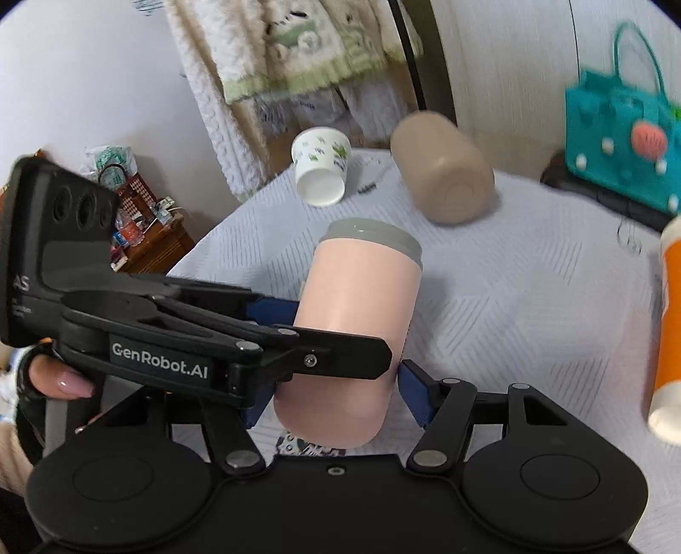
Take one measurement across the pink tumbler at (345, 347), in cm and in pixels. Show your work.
Real size ~ 10.6 cm
Opposite edges: (320, 444), (379, 221)
Apparent size = sqrt((379 - 320)**2 + (444 - 221)**2) = 231 px
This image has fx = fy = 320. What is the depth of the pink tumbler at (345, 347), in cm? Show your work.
Distance from the camera = focal length * real size / apparent size = 320 * 10.6 / 231 = 14.7 cm
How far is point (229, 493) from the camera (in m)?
0.046
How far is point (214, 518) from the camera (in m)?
0.039
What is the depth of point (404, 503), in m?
0.044
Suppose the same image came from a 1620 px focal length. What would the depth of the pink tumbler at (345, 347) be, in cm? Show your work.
Distance from the camera = focal length * real size / apparent size = 1620 * 10.6 / 231 = 74.3 cm
